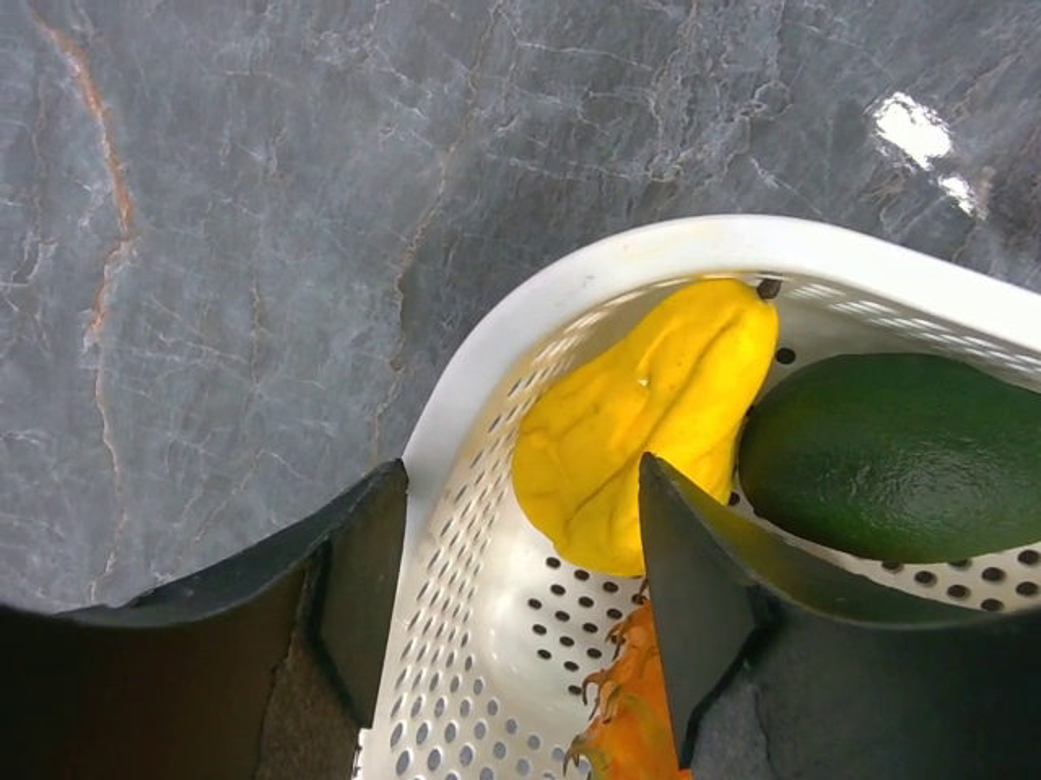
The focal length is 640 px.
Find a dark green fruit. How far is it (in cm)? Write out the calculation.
Location: (901, 459)
Endpoints: (889, 355), (889, 559)
Span in the image = 559 - 355 = 204 px
Real span ≈ 5.5 cm
Depth = focal length * real span / span in the image = 640 * 5.5 / 204 = 17.3 cm
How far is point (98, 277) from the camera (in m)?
0.255
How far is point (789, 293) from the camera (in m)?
0.180
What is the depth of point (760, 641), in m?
0.071
